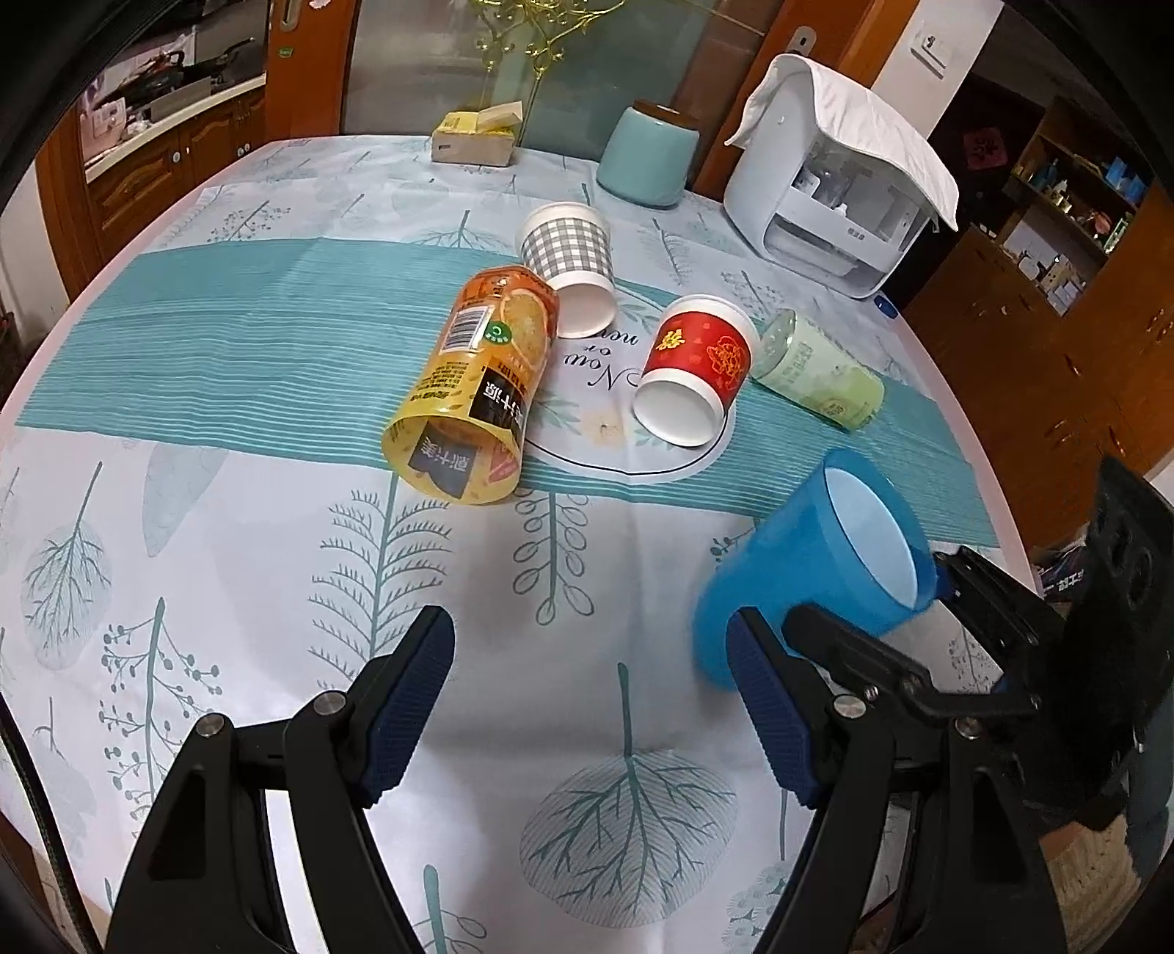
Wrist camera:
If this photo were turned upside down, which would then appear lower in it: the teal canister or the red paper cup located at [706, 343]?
the teal canister
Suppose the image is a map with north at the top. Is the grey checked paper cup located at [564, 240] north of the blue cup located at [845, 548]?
yes
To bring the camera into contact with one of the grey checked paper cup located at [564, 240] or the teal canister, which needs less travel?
the grey checked paper cup
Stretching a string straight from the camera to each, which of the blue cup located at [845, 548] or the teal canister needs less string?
the blue cup
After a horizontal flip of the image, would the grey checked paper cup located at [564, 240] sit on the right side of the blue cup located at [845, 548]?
yes
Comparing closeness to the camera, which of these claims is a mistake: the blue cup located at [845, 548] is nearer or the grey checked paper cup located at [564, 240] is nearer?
the grey checked paper cup is nearer
